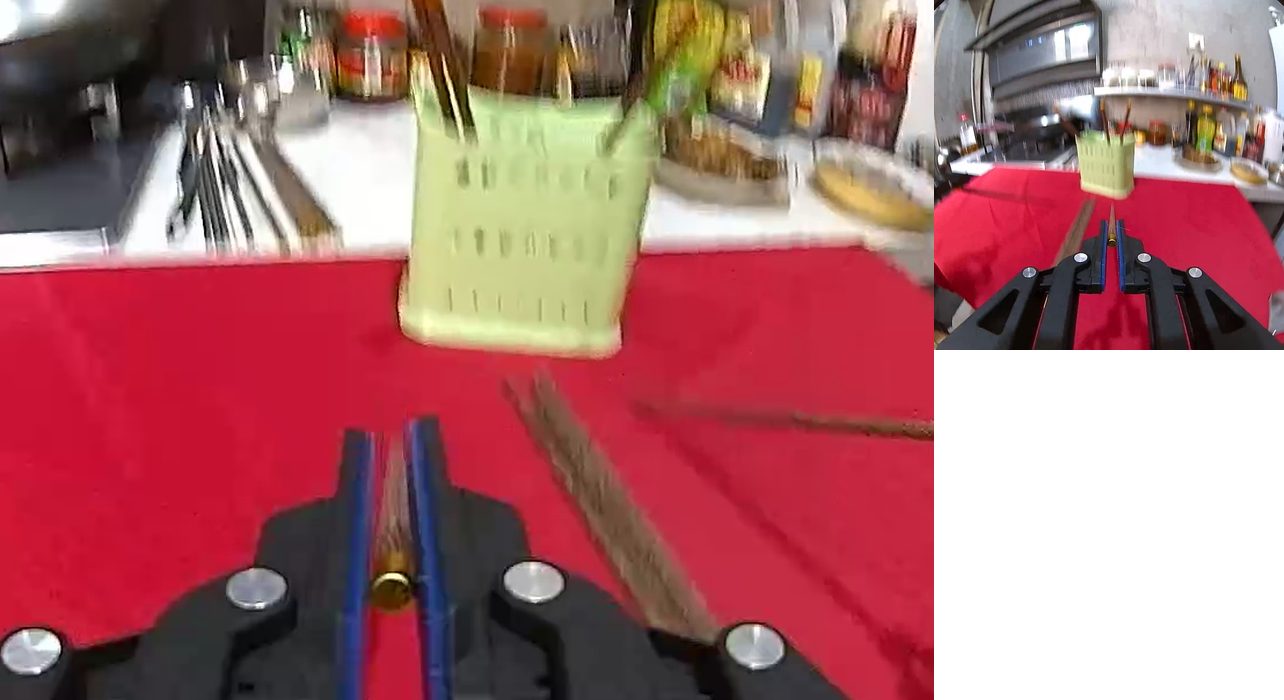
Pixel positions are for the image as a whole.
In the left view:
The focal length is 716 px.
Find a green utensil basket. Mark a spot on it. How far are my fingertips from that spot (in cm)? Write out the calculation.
Where the fingertips would meet: pixel (380, 462), depth: about 13.1 cm
Green utensil basket: pixel (524, 238), depth: about 40.2 cm
Forward = object depth - fingertip depth = 40.2 - 13.1 = 27.1 cm
Right of the fingertips: about 8.1 cm
Down from the fingertips: about -5.7 cm
Distance = sqrt(forward^2 + right^2 + down^2) = sqrt(27.1^2 + 8.1^2 + (-5.7)^2) = 28.9 cm
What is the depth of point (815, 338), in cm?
45.0
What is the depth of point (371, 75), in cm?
82.5
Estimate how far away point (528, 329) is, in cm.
43.1
